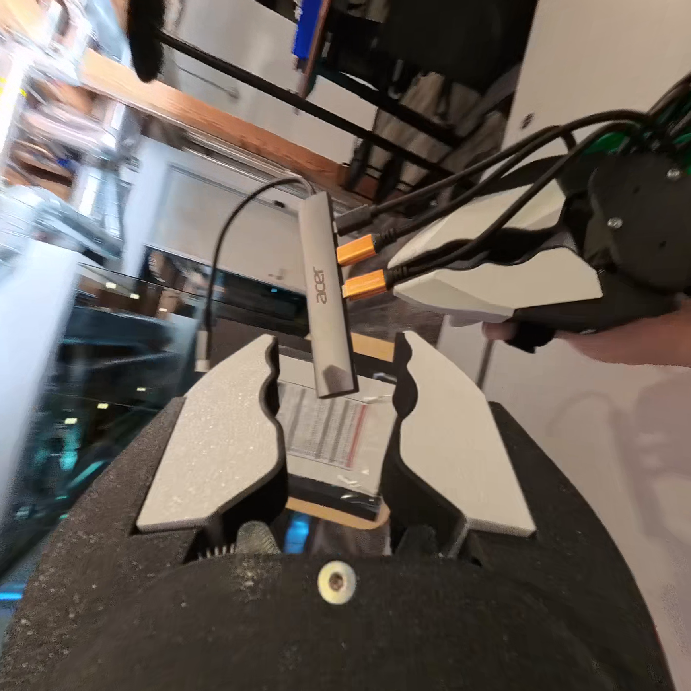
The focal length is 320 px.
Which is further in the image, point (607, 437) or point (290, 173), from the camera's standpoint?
point (290, 173)

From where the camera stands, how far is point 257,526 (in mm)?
59

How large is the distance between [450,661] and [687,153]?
475 mm

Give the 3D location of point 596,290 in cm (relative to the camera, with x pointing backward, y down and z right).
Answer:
(-14.8, -2.4, 11.4)

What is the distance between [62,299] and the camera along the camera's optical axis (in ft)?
7.55

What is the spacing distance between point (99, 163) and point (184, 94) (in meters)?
1.05

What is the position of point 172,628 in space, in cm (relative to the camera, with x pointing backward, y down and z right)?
(-4.2, 3.9, -2.4)

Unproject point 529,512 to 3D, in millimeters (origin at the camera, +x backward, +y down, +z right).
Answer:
(-63, 33, 36)

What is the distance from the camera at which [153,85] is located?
97.80 inches

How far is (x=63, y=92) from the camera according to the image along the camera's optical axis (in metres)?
2.57

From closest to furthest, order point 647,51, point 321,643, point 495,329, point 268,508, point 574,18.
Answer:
point 321,643 → point 268,508 → point 495,329 → point 647,51 → point 574,18

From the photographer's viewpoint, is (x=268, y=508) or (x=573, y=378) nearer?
(x=268, y=508)

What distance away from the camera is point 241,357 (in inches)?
4.27

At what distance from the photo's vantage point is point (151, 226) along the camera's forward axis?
3628mm

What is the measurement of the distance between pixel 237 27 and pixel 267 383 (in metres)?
6.27

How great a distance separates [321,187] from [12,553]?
483.1 centimetres

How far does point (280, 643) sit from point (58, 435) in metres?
4.82

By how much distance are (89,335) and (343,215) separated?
15.647ft

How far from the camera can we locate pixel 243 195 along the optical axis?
13.186ft

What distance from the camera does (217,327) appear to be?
0.68m

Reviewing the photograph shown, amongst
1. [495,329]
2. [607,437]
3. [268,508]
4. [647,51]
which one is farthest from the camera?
[647,51]

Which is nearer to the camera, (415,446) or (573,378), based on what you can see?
(415,446)

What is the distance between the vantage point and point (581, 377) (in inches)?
17.76
